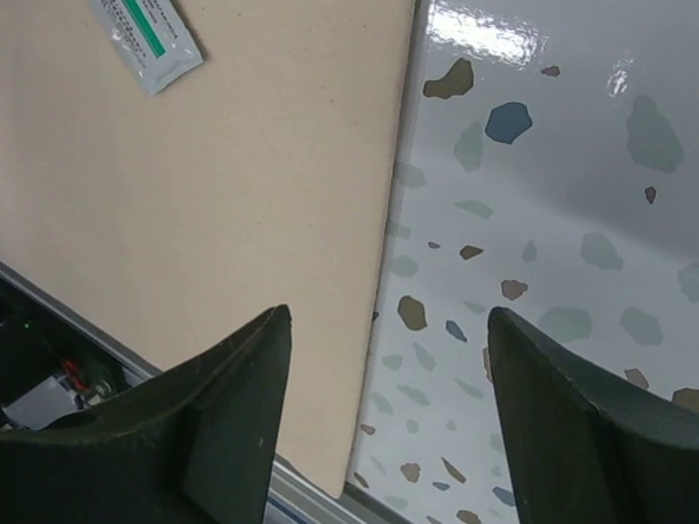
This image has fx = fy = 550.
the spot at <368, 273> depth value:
23.1 cm
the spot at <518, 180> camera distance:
17.1 cm
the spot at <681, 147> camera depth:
13.7 cm
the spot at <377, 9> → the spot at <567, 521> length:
14.5 cm
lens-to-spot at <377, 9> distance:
16.3 cm
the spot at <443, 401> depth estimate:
25.5 cm
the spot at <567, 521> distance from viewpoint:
8.1 cm
